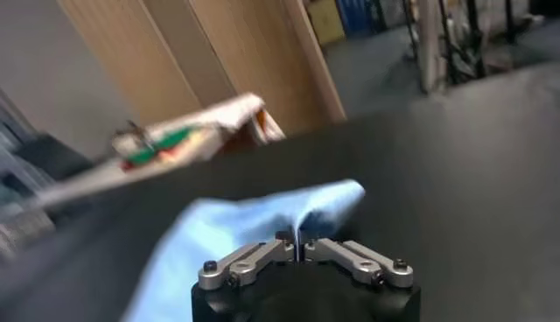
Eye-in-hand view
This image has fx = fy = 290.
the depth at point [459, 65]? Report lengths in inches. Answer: roughly 75.7in
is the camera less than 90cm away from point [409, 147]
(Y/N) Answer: Y
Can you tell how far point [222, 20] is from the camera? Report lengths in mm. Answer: roughly 1676mm
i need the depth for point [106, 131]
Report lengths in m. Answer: roughly 3.502m
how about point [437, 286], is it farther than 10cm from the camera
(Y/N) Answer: Y
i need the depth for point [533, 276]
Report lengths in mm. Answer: roughly 188mm
